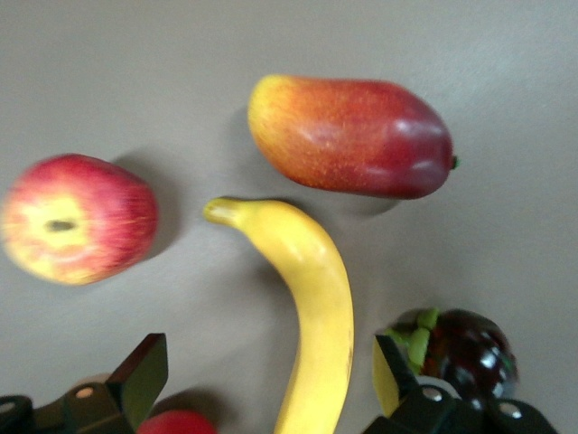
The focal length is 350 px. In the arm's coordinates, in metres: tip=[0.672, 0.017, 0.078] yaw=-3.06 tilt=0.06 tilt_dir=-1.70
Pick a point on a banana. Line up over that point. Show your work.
Banana: at (290, 239)
Spot straight below the gripper: (275, 307)
Offset right in the picture ~ 0.010 m
Offset up in the picture ~ 0.050 m
Picture right, in the arm's axes = (cos(yaw), sin(yaw)) = (cos(-3.06), sin(-3.06)) = (-0.997, -0.082)
Picture up, in the arm's axes = (-sin(yaw), cos(yaw)) = (0.082, -0.997)
Move = offset right * picture right + offset up * picture up = 0.010 * (-0.997, -0.082) + 0.050 * (0.082, -0.997) = (-0.006, -0.051) m
Target = tip + move = (0.672, 0.017) + (-0.006, -0.051) = (0.666, -0.034) m
Distance to move = sqrt((-0.006)**2 + (-0.051)**2) = 0.051 m
Lined up already (within 0.02 m)? 0.051 >= 0.02, so no
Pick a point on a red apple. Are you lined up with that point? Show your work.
Red apple: at (173, 420)
Spot straight below the gripper: (275, 307)
Offset right in the picture ~ -0.063 m
Offset up in the picture ~ -0.061 m
Picture right, in the arm's axes = (cos(yaw), sin(yaw)) = (cos(-3.06), sin(-3.06)) = (-0.997, -0.082)
Picture up, in the arm's axes = (-sin(yaw), cos(yaw)) = (0.082, -0.997)
Move = offset right * picture right + offset up * picture up = -0.063 * (-0.997, -0.082) + (-0.061) * (0.082, -0.997) = (0.058, 0.066) m
Target = tip + move = (0.672, 0.017) + (0.058, 0.066) = (0.730, 0.083) m
Distance to move = sqrt(0.058**2 + 0.066**2) = 0.088 m
Lined up (within 0.02 m)? 0.088 >= 0.02, so no
